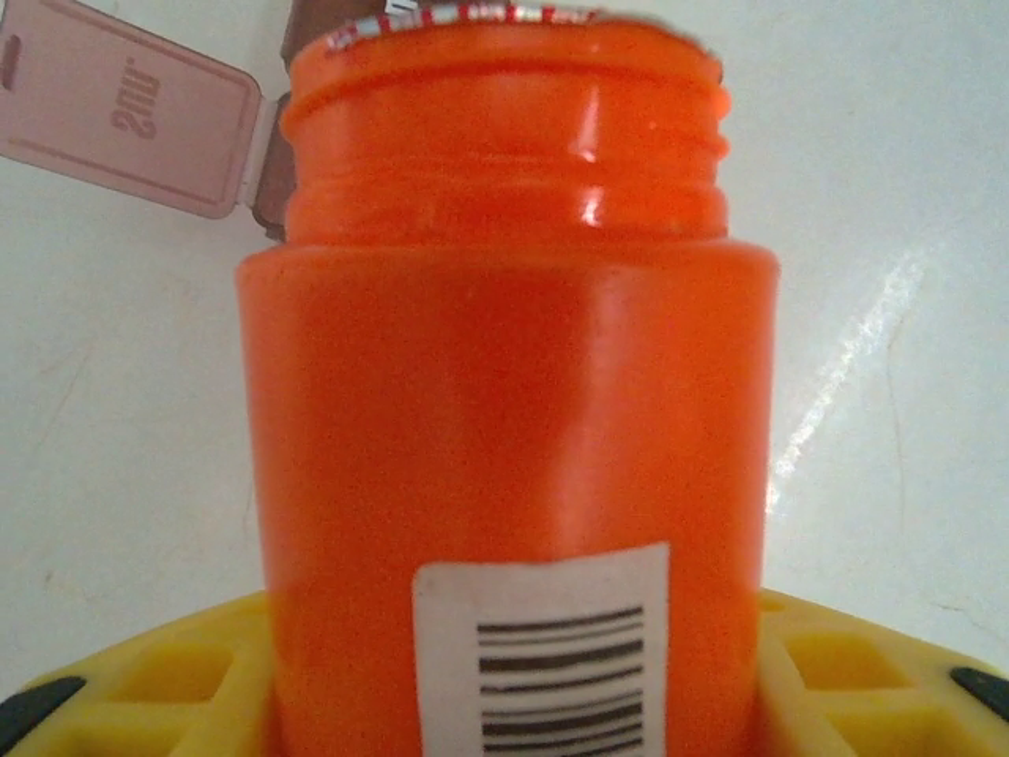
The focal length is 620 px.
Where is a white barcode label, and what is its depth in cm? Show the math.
Location: (541, 658)
Edges: (417, 650), (666, 650)
Apparent size = 666 − 417 = 249 px
Actual size ≈ 2.3 cm
Distance from the camera = focal length × actual size / apparent size = 620 × 2.3 / 249 = 5.7 cm
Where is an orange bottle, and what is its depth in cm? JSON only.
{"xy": [506, 327], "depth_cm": 5.0}
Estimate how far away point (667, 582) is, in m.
0.06
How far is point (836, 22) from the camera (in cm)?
13.9
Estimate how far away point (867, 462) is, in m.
0.14
